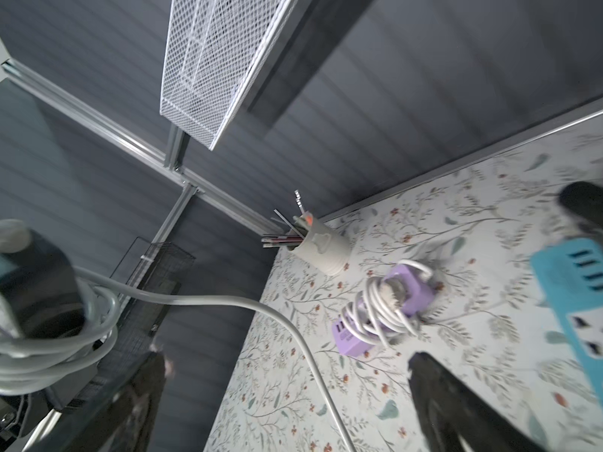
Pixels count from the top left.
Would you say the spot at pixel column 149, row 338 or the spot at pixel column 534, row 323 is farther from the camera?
The spot at pixel column 149, row 338
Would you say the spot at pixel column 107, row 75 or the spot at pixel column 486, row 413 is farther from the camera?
The spot at pixel column 107, row 75
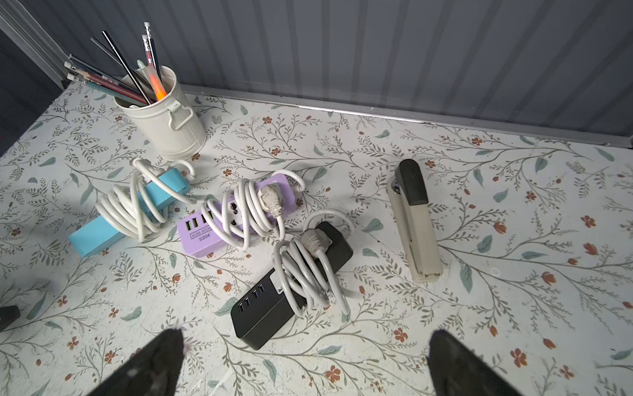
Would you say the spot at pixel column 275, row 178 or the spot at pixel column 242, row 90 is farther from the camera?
The spot at pixel column 242, row 90
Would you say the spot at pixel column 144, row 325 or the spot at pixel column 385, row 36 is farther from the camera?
The spot at pixel column 385, row 36
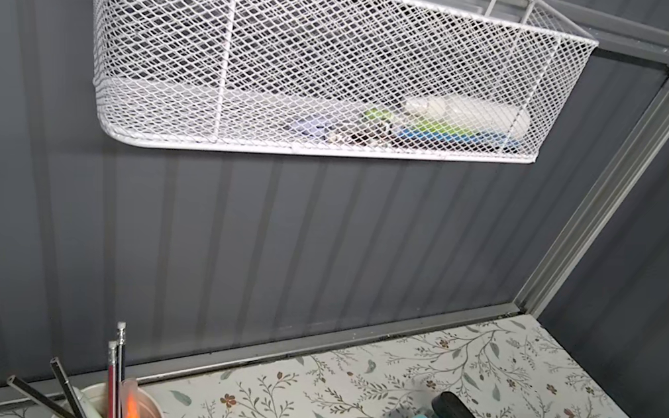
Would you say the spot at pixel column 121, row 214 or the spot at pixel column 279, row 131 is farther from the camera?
The spot at pixel column 121, row 214
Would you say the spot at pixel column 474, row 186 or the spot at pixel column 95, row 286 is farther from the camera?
The spot at pixel column 474, row 186
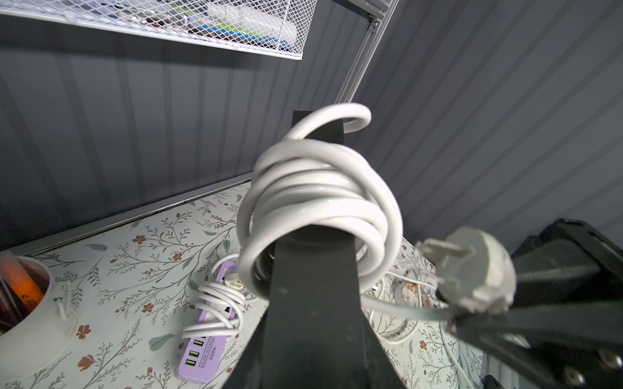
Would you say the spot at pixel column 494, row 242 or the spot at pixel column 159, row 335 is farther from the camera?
The spot at pixel column 159, row 335
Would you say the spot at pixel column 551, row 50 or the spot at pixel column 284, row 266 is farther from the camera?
The spot at pixel column 551, row 50
